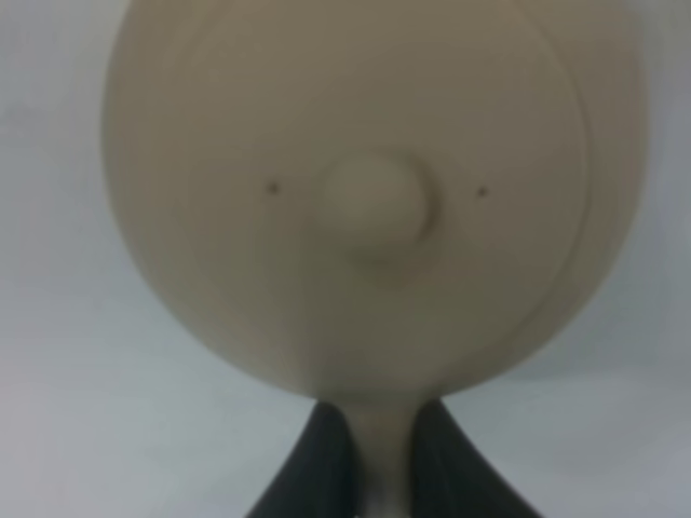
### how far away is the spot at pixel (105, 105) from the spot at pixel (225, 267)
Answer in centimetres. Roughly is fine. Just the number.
5

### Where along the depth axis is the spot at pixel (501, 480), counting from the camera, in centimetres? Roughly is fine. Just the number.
9

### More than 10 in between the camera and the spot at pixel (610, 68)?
No

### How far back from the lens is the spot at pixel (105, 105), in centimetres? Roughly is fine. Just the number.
15

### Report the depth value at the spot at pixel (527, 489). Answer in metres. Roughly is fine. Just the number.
0.19

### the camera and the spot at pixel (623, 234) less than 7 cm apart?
No

